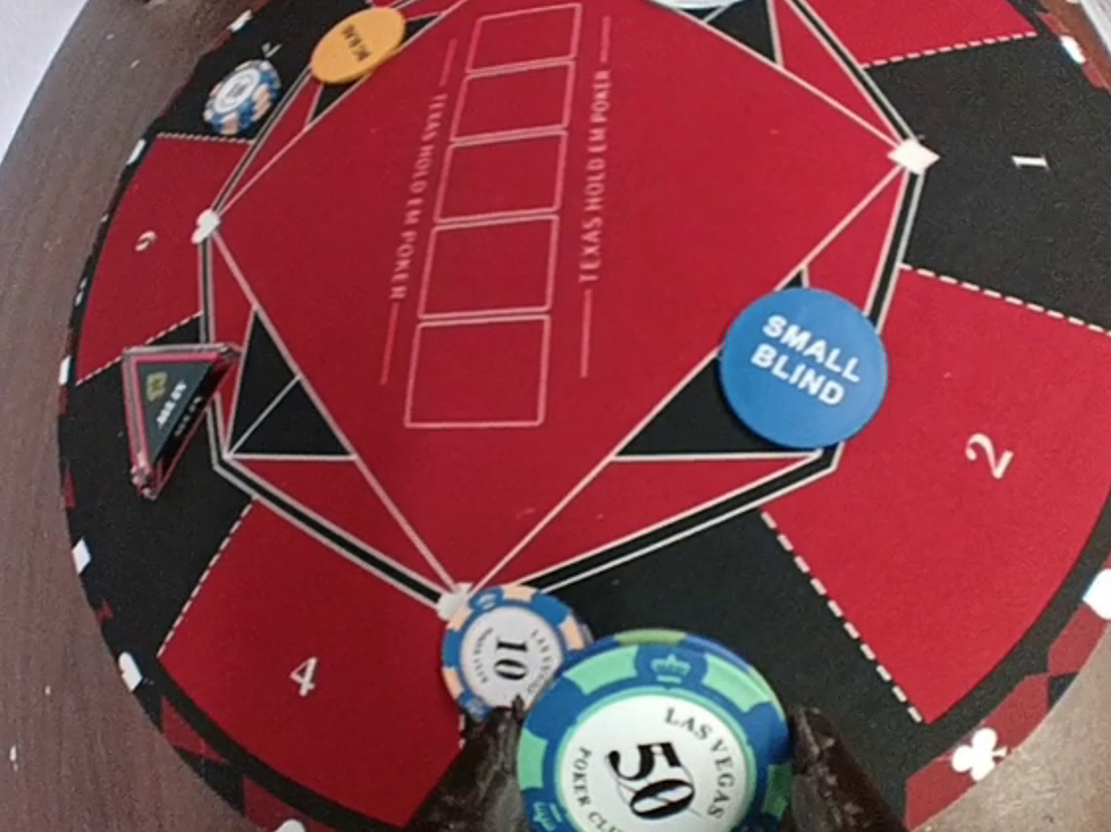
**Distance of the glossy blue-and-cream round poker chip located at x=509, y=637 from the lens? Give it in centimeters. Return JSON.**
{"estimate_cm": 16.5}

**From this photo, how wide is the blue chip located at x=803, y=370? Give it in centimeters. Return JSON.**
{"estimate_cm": 4.8}

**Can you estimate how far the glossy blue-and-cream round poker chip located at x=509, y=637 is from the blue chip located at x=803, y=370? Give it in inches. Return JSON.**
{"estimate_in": 4.3}

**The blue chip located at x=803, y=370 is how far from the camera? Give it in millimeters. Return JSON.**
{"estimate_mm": 186}

